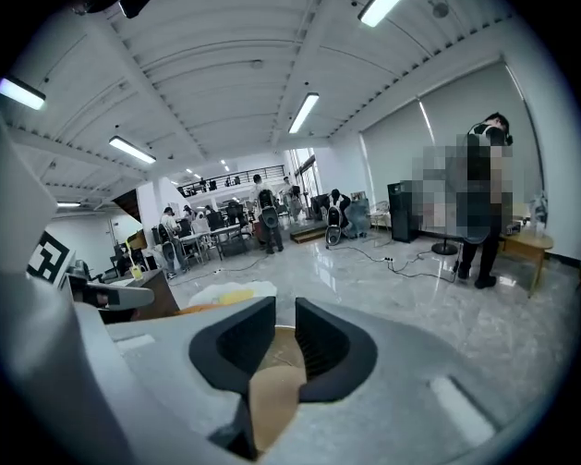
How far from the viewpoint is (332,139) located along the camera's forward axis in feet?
12.049

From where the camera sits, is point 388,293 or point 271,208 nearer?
point 388,293

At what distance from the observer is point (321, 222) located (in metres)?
4.205

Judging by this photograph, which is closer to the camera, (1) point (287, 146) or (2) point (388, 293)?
(2) point (388, 293)

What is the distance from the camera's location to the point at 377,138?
2518 millimetres

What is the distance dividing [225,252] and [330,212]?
2.894 metres

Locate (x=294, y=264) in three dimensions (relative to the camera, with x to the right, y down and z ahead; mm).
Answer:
(63, 549, 2324)

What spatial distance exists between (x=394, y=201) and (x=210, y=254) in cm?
452.4

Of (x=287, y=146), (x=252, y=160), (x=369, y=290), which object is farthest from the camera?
(x=252, y=160)

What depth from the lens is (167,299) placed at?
31.32 inches

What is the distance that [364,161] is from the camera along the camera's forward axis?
303.1 cm

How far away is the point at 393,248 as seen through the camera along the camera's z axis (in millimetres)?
1998

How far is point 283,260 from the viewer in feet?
8.592

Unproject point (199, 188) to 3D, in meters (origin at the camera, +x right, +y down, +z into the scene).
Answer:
(-5.011, -2.424, 6.589)

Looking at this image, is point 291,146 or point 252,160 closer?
point 291,146

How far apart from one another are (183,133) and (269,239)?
278.8cm

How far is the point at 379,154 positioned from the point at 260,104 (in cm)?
274.2

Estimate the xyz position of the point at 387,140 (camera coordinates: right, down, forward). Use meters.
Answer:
(2.107, -1.980, 2.315)

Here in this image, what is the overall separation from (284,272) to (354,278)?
102.2 cm

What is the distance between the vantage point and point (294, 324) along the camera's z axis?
42.27 inches

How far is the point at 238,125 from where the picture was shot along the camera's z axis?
2.291 m

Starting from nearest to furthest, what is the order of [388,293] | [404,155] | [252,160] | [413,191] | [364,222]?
1. [388,293]
2. [413,191]
3. [404,155]
4. [364,222]
5. [252,160]

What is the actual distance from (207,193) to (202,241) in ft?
14.424
